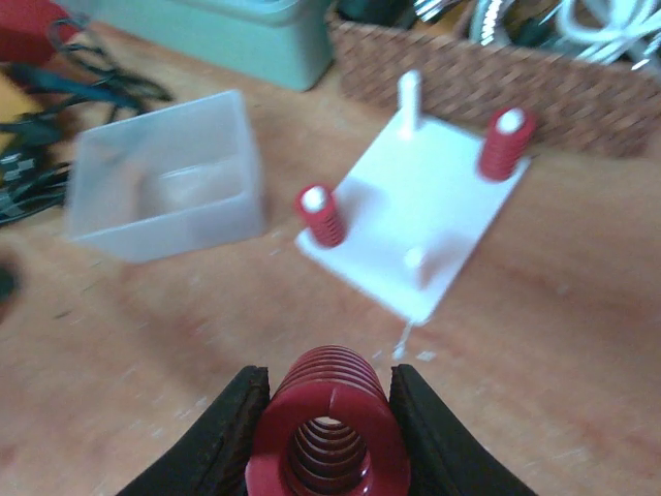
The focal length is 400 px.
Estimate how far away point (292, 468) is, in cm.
8.2
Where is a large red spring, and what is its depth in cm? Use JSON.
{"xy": [326, 439], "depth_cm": 9.4}
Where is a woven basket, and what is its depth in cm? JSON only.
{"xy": [593, 107], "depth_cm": 28.0}
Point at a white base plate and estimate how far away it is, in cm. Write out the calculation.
Pixel: (416, 191)
Edges: (355, 166), (475, 245)
Size in the image = √((475 − 355)² + (245 − 166)²) = 144 px
Physical size ≈ 11.9 cm
Distance from the camera = focal length × physical size / size in the image = 400 × 11.9 / 144 = 33.1 cm
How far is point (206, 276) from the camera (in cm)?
34.5
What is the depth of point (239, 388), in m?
0.078
